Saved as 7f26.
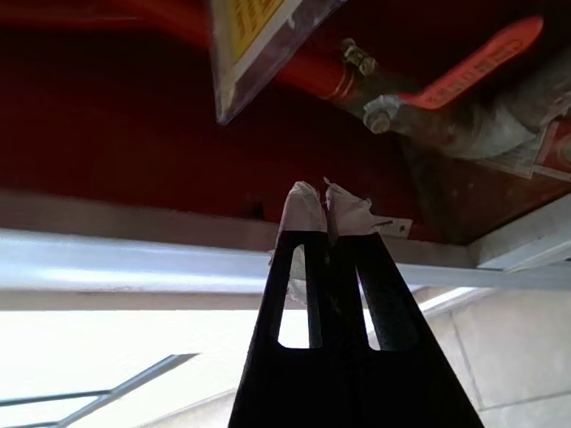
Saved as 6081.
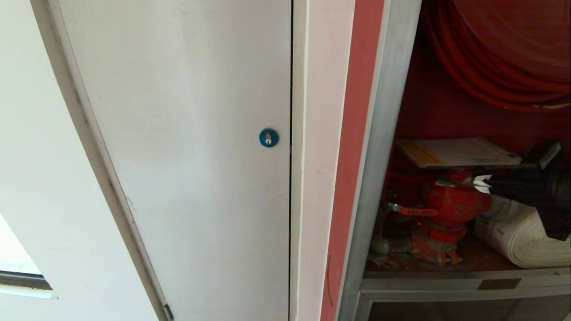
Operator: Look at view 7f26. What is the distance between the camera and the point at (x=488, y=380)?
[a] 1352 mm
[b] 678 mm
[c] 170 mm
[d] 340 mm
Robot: [a]
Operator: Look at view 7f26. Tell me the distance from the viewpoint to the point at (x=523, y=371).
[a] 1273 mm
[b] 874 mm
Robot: [a]
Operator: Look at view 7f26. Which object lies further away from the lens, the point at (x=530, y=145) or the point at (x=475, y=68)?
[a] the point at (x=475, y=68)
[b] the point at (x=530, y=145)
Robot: [b]
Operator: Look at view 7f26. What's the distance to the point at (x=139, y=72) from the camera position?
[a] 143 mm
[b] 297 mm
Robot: [b]
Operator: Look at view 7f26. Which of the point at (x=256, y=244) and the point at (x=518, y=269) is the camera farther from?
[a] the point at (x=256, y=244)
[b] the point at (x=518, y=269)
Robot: [b]
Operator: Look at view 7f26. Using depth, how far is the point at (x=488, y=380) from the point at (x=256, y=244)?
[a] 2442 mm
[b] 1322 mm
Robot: [b]
